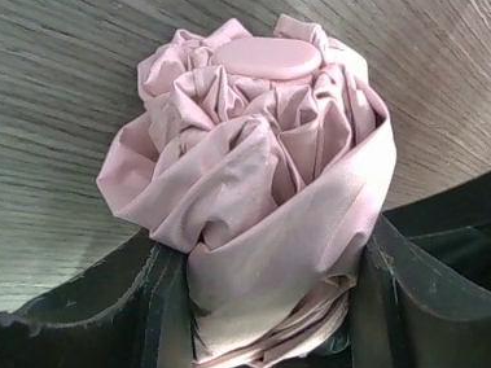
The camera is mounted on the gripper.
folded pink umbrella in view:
Yes.
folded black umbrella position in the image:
Not in the image.
